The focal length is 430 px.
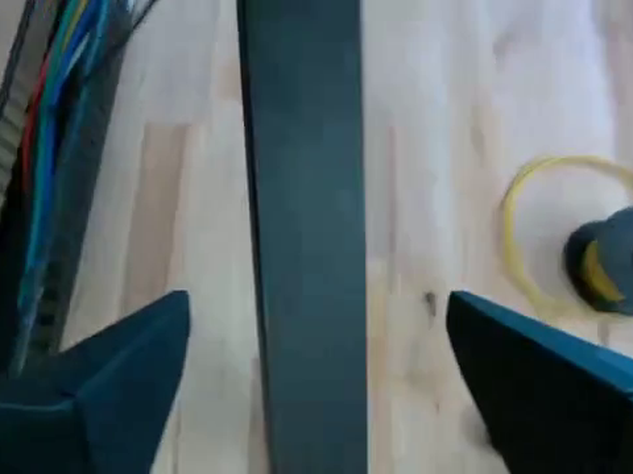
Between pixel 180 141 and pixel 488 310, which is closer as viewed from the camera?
pixel 488 310

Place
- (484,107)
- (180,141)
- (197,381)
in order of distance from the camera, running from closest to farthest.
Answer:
1. (197,381)
2. (180,141)
3. (484,107)

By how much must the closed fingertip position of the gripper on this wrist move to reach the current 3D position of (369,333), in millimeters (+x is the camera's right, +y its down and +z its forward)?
(32, 43, 167)

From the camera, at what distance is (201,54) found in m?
0.314

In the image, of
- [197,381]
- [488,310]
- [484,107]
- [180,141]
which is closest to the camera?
[488,310]

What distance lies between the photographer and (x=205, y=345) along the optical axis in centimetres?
26.1

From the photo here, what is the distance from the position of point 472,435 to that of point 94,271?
0.259 meters

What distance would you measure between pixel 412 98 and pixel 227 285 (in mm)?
194

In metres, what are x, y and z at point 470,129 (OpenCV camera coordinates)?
(0.112, -0.079, 0.323)

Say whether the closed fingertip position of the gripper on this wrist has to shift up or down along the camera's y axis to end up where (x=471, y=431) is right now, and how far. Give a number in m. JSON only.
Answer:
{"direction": "down", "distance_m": 0.101}

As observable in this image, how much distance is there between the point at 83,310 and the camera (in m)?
0.258

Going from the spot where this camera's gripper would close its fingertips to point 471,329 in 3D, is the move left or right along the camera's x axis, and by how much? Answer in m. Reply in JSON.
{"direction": "right", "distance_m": 0.033}

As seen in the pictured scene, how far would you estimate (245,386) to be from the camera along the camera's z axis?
0.846 ft

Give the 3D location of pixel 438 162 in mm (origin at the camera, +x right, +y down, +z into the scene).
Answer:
(86, -53, 313)

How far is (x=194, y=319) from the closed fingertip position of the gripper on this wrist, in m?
0.177

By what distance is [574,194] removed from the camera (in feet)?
1.047

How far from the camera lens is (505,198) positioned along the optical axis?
12.30 inches

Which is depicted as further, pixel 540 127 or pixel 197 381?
pixel 540 127

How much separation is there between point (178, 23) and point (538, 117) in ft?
0.926

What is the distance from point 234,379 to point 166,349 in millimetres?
184

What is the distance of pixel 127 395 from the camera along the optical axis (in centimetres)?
6.9

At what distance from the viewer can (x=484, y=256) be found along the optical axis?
0.299 meters

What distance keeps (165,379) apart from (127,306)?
196 mm

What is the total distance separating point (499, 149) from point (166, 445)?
300 mm

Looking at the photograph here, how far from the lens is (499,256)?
0.985ft

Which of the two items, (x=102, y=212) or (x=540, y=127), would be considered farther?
(x=540, y=127)

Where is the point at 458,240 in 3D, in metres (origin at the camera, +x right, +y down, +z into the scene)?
(0.096, 0.002, 0.300)
